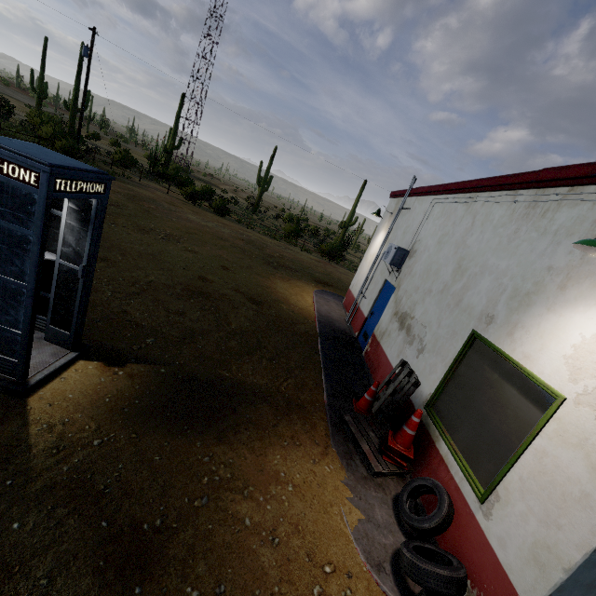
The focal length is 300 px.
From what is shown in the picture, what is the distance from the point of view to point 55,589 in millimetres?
2256

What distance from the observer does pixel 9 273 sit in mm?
3172

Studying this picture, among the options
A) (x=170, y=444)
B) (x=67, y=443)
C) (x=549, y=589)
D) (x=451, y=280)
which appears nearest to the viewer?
(x=549, y=589)

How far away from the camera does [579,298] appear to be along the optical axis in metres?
3.28

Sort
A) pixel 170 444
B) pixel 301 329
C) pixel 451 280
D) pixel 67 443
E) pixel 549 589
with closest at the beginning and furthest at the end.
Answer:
pixel 549 589, pixel 67 443, pixel 170 444, pixel 451 280, pixel 301 329

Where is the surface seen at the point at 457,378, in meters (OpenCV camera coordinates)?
(2.53, 1.28, 4.72)

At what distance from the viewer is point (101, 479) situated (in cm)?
309

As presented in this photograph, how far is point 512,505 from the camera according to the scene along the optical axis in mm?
3162

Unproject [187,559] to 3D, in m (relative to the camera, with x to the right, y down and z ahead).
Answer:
(-1.02, 2.42, 2.76)

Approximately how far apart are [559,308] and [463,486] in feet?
8.20

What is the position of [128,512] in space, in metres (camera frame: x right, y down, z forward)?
(-1.66, 2.10, 2.92)

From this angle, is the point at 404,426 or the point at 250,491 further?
the point at 404,426

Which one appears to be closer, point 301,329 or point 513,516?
point 513,516

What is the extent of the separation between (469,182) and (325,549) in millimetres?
6913

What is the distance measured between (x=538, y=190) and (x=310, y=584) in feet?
19.1

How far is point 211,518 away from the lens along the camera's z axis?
3152 mm

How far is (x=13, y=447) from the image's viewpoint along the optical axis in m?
3.02

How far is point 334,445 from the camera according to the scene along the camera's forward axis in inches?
191

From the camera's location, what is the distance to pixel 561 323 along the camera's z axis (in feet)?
11.1

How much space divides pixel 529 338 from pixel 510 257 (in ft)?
4.64

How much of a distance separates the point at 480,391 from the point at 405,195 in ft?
24.9

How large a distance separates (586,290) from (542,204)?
1.68 meters

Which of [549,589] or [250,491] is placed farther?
[250,491]
